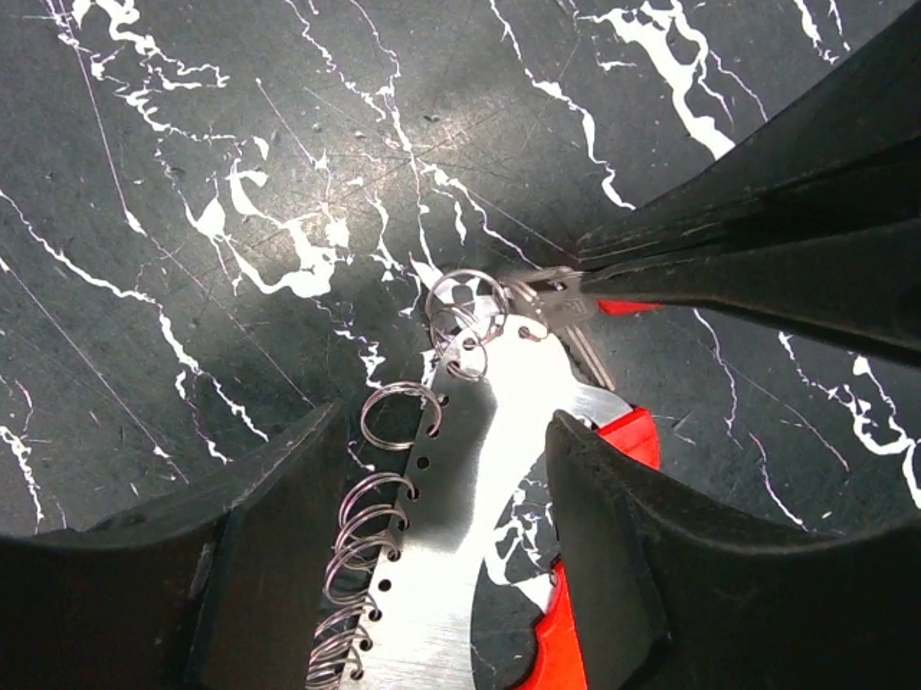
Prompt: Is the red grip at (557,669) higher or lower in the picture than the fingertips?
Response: The red grip at (557,669) is lower in the picture.

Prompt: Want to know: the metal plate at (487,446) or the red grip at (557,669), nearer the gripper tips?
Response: I'd say the metal plate.

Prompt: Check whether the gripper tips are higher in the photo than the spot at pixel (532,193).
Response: No.

